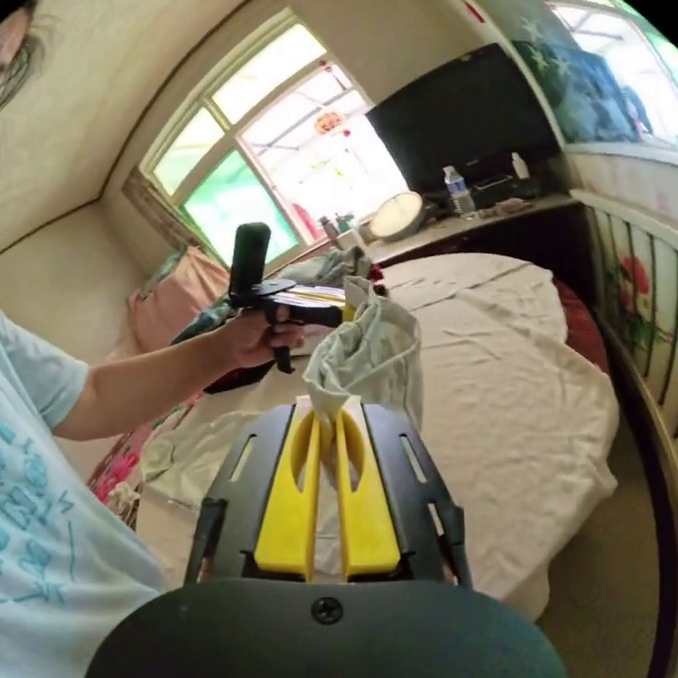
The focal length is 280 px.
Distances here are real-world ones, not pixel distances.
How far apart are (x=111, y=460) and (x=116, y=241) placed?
228.3cm

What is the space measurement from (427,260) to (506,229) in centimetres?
36.6

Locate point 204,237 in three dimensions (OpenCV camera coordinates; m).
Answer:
(-1.183, -0.966, 2.290)

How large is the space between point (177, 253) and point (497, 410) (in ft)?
8.58

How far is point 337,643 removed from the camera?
0.03 meters

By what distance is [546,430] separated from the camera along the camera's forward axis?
28.0cm

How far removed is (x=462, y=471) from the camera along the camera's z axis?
11.68 inches

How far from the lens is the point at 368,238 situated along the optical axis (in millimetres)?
1767

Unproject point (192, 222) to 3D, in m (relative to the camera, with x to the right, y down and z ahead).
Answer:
(-1.307, -1.131, 2.274)

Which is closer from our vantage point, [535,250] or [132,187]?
[535,250]

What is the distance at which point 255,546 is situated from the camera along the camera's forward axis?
0.05 metres

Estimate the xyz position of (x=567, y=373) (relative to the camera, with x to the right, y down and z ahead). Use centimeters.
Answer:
(33.5, 3.2, 32.6)

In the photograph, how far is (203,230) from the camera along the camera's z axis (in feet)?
7.75

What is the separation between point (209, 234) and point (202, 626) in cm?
282.8

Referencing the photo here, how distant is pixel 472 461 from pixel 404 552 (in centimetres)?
30.9

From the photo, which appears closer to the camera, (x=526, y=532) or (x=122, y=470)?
(x=526, y=532)

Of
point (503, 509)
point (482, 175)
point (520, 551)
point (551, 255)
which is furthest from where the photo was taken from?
point (482, 175)

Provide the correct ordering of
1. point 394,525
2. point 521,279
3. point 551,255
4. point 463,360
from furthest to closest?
point 551,255, point 521,279, point 463,360, point 394,525

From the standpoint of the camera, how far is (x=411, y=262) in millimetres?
1122

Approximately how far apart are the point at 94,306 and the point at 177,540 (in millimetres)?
2809

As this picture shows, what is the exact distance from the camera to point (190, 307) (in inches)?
78.74

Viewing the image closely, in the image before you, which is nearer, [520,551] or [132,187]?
[520,551]

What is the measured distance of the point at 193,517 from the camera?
17.55 inches
